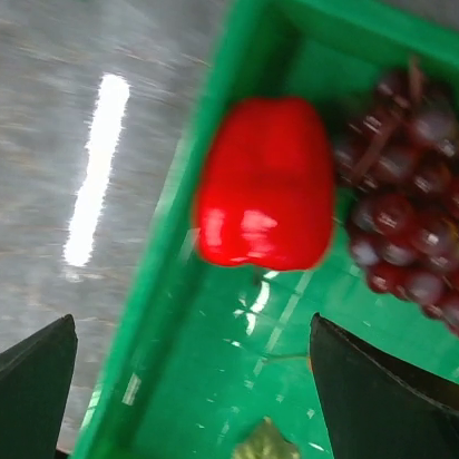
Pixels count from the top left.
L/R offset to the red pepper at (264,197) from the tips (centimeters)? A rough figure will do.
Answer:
Looks like 3 centimeters to the right.
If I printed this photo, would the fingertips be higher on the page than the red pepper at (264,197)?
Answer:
No.
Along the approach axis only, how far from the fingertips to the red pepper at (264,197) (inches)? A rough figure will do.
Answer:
3 inches forward.
